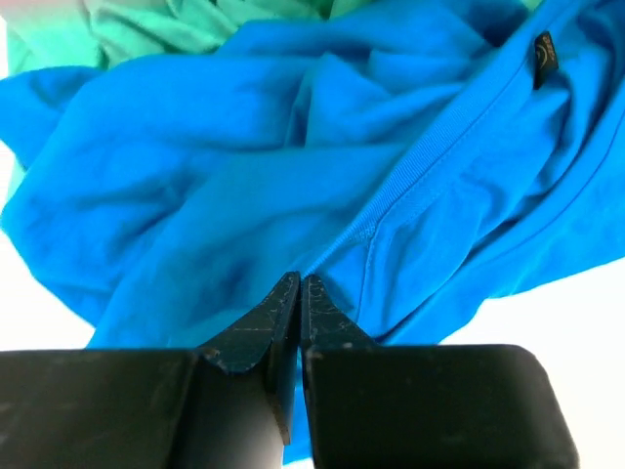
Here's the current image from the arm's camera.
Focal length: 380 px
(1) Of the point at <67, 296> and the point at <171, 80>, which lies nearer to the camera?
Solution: point at <171, 80>
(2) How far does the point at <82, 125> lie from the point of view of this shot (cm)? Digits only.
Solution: 17.1
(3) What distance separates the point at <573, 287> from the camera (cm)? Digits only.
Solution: 21.2
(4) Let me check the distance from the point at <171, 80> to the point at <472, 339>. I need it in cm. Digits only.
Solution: 20.6
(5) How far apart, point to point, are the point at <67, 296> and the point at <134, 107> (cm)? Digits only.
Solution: 10.6
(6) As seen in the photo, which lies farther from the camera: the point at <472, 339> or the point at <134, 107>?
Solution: point at <472, 339>
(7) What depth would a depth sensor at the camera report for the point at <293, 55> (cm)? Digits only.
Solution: 17.5
